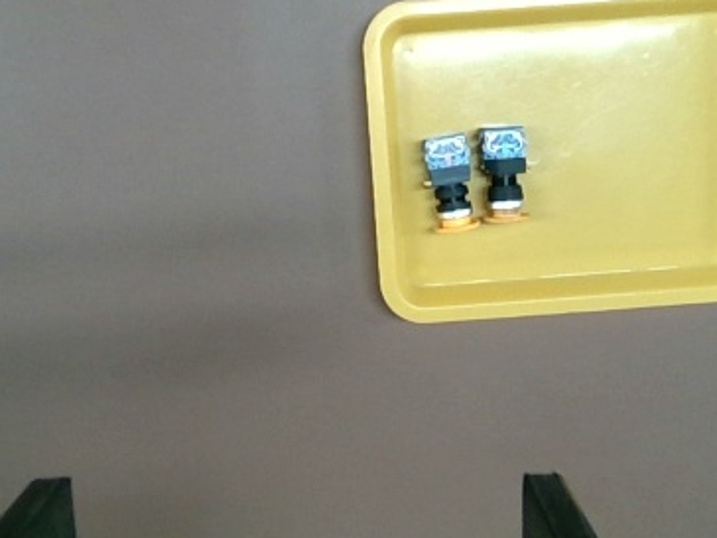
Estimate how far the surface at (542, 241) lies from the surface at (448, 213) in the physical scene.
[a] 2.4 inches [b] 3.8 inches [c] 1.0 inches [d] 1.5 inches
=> [b] 3.8 inches
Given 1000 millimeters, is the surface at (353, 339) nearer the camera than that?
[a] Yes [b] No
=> [a] Yes
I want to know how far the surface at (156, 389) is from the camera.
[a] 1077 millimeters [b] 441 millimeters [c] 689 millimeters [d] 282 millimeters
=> [c] 689 millimeters
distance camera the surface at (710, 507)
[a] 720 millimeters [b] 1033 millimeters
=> [a] 720 millimeters
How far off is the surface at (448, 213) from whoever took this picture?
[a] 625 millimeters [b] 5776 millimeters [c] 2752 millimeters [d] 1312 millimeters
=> [a] 625 millimeters
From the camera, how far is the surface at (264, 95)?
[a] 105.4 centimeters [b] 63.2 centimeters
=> [b] 63.2 centimeters
